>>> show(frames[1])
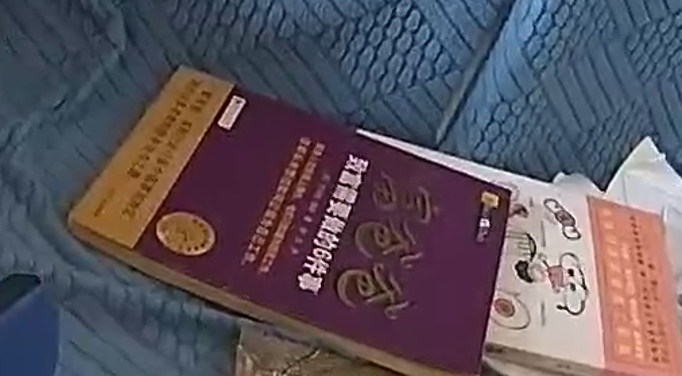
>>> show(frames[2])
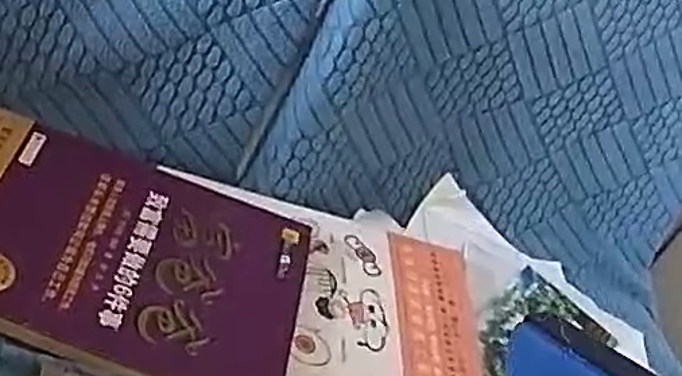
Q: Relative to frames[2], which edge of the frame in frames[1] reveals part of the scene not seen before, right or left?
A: left
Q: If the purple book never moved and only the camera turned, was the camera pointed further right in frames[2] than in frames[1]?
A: yes
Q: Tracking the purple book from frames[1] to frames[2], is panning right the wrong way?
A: yes
